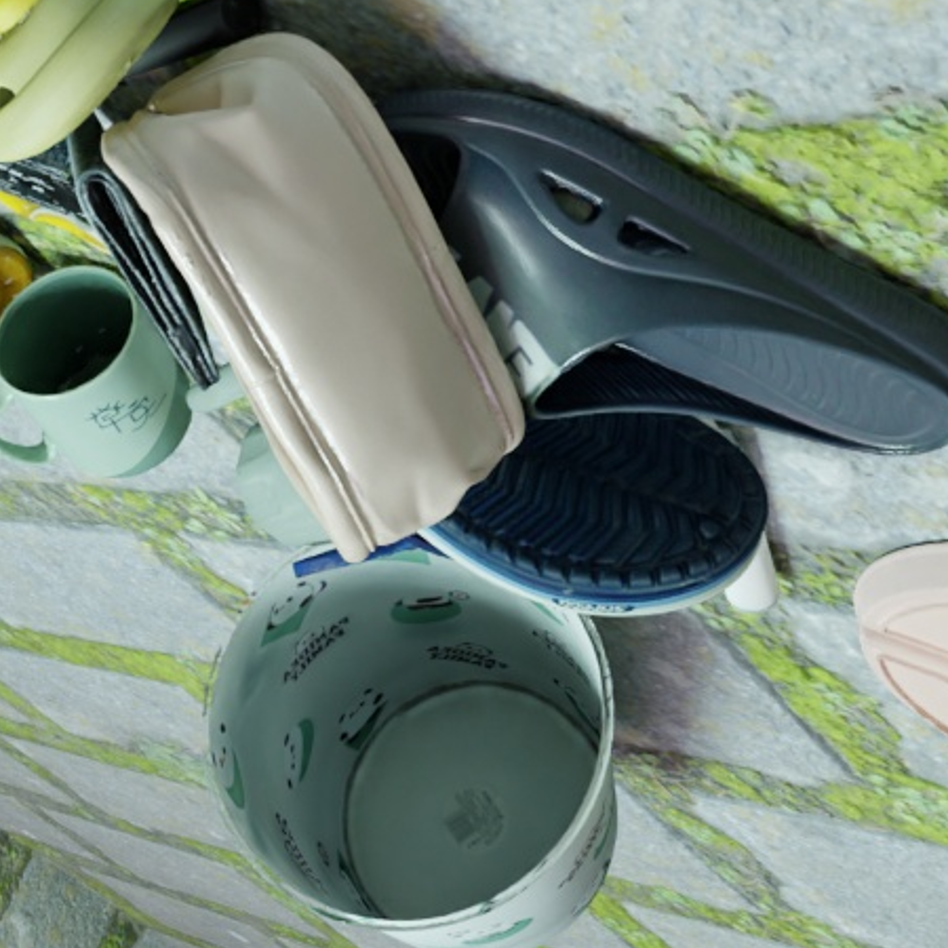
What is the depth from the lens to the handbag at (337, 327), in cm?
80.2
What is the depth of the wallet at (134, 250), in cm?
86.4
